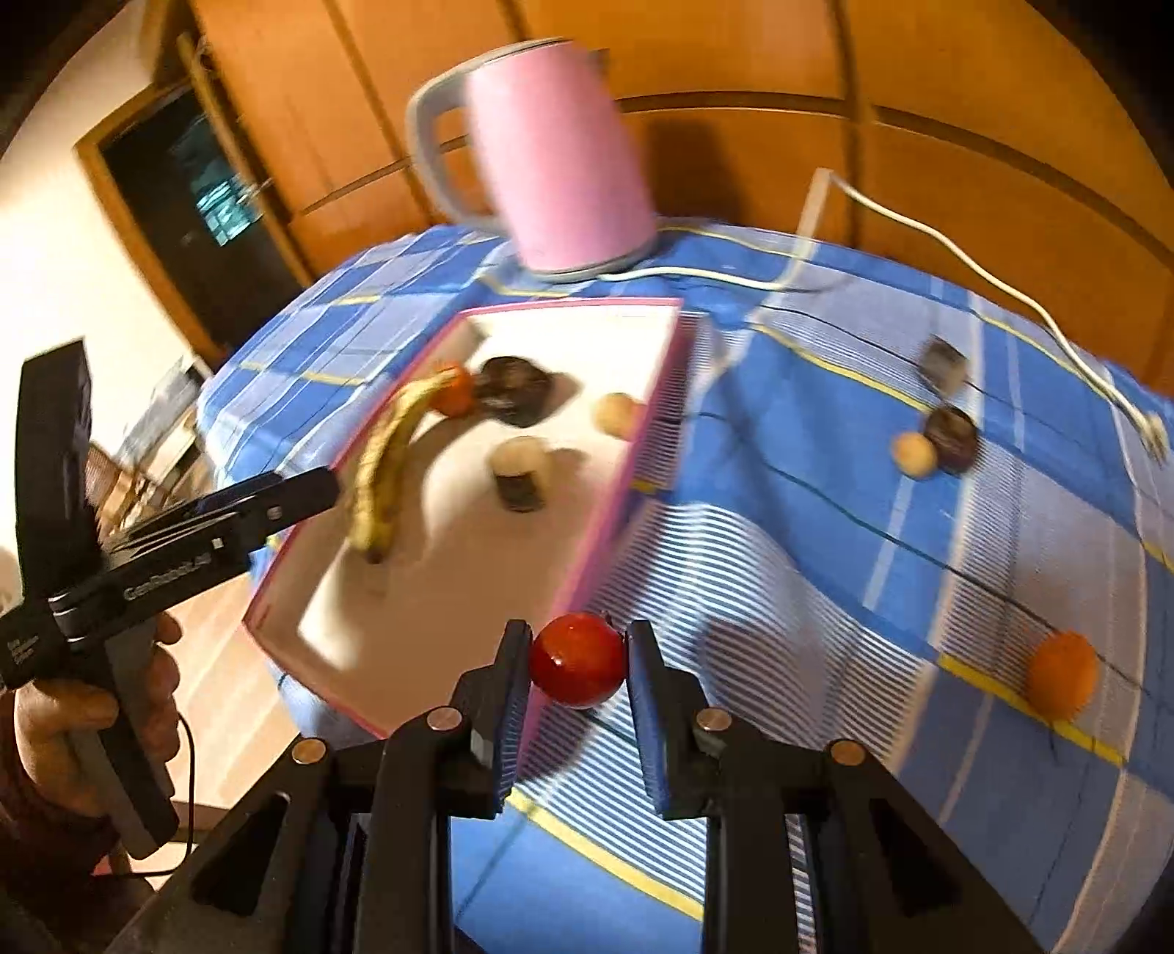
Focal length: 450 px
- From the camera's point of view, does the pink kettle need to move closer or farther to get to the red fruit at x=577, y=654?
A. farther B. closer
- B.
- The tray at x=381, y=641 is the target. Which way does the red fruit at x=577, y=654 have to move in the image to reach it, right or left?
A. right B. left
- B.
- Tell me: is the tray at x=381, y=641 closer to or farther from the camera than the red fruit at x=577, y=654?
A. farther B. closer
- A.
